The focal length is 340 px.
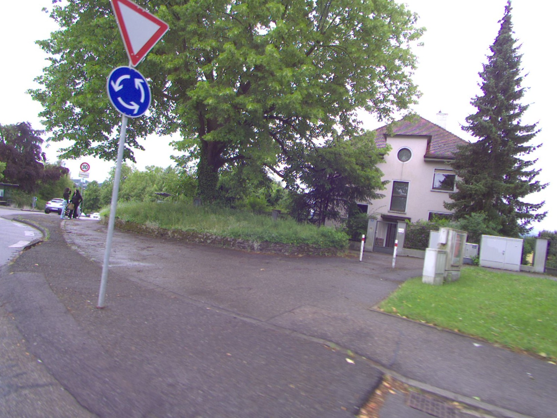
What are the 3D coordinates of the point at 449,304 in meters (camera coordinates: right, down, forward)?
(3.40, 1.84, 6.71)

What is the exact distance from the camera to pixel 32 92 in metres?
13.3

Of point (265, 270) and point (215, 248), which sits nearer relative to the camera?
point (265, 270)

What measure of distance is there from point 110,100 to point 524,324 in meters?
7.20

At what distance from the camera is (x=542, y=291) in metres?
8.71

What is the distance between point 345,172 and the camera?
58.6ft

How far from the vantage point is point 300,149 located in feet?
66.2

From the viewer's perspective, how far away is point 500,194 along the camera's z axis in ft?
59.8

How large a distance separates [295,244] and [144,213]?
6.98 metres

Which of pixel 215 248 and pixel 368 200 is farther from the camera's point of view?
pixel 368 200

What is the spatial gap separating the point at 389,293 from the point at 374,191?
14.1 m

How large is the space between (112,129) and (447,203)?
18.1 meters

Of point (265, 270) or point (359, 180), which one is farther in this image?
point (359, 180)

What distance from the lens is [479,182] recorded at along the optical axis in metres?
19.3

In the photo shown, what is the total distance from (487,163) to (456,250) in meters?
12.8

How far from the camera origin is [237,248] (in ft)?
39.4

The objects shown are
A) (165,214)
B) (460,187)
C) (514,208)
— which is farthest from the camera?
(460,187)

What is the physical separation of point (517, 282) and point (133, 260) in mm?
11165

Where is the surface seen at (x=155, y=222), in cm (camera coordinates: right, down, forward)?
(-496, 53, 1394)

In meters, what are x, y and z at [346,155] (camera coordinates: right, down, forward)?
(3.72, -2.78, 18.64)

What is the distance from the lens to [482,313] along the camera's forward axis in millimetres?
6263

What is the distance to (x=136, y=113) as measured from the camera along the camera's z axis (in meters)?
4.48

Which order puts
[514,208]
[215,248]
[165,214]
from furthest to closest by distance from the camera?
[514,208], [165,214], [215,248]
